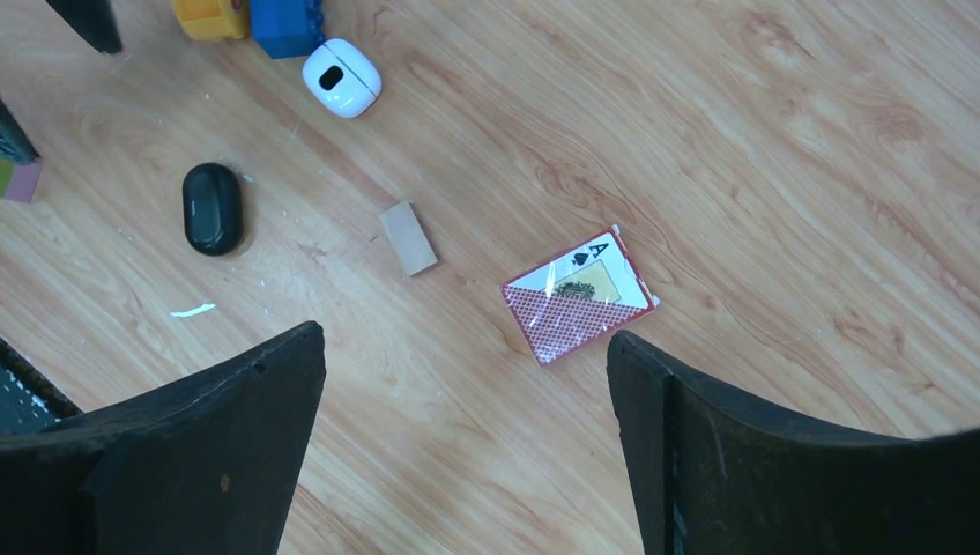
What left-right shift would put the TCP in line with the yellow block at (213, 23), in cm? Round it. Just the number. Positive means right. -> -18
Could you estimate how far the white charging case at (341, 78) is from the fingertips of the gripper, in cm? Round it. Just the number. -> 27
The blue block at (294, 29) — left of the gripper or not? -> Yes.
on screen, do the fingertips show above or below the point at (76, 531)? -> Above.
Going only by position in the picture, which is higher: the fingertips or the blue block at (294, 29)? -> The blue block at (294, 29).
